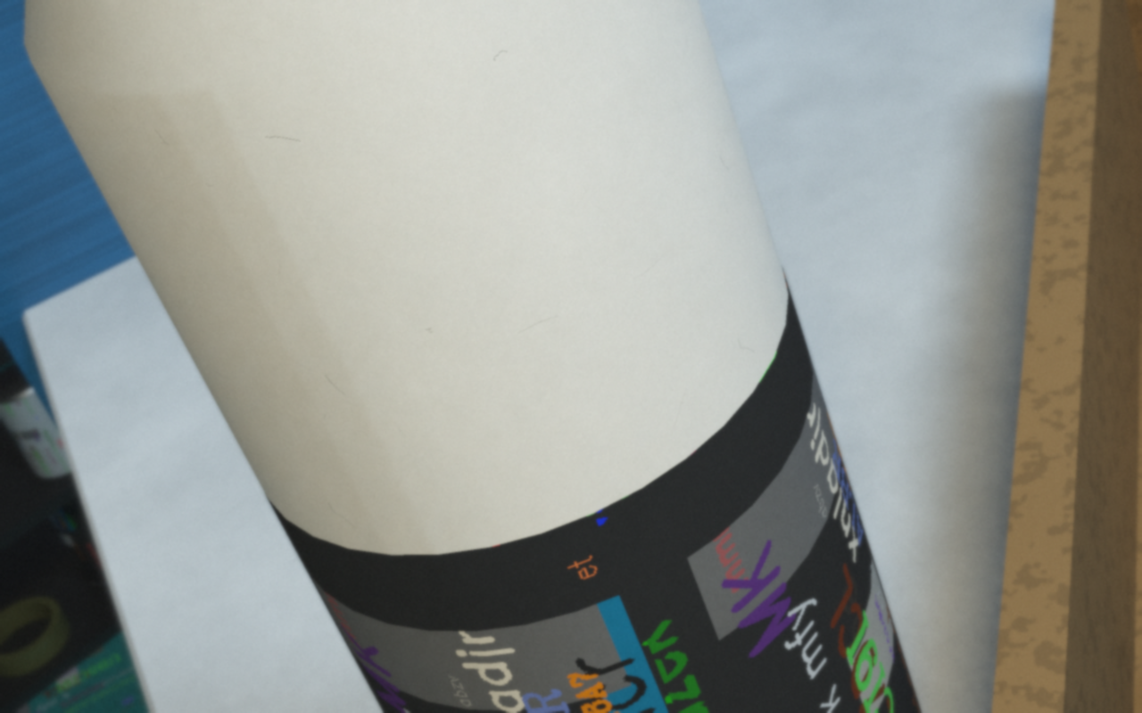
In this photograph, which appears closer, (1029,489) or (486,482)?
(486,482)

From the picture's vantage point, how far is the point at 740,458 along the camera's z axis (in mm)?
281

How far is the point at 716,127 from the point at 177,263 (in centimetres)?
7.5

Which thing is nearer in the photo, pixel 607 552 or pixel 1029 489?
pixel 607 552

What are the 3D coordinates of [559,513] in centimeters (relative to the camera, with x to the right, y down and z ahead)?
(-0.2, 2.2, 27.0)

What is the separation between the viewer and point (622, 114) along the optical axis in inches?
9.80

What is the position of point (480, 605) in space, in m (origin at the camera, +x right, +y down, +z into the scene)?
(-0.013, 0.036, 0.280)

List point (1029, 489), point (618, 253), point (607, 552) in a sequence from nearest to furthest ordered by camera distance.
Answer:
point (618, 253) → point (607, 552) → point (1029, 489)

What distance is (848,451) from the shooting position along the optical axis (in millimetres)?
506

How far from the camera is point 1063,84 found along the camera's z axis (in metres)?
0.470

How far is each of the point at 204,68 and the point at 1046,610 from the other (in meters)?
0.183

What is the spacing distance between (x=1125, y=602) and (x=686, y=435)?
178 millimetres

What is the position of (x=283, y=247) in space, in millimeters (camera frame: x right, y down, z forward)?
(-36, -14, 245)

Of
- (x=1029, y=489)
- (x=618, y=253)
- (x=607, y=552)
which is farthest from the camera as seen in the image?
(x=1029, y=489)

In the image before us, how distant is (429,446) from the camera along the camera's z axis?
0.262 meters

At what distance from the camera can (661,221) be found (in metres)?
0.259

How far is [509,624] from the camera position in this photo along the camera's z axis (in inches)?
11.07

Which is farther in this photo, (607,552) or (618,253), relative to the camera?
(607,552)

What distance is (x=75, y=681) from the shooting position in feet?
6.757

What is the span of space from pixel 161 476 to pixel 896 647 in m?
0.317

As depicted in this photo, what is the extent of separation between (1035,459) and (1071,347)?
0.109 feet

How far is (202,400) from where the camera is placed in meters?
0.625
